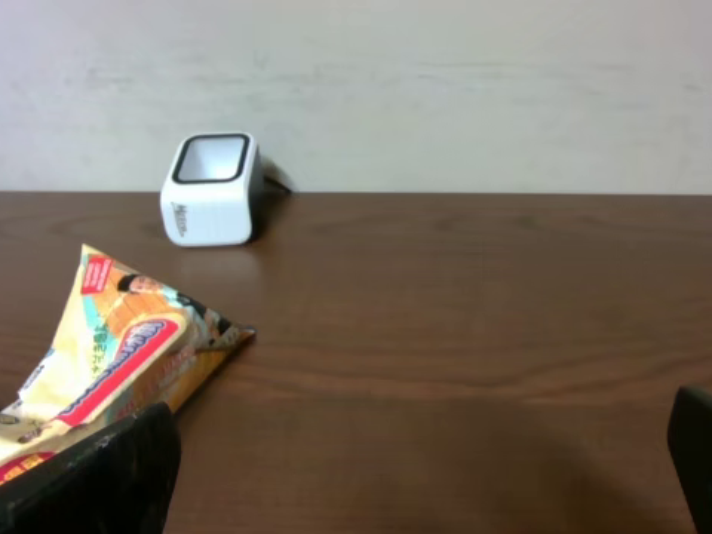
Prompt: What is the distance that the fingertips are from the scanner? Give it in inches.
Response: 17.1 inches

Prompt: How far left or right of the fingertips is the snack packet? Give it in inches.
Response: 7.3 inches to the left

Prompt: How far does the camera sit from the snack packet? Give it in inches.
Response: 11.2 inches

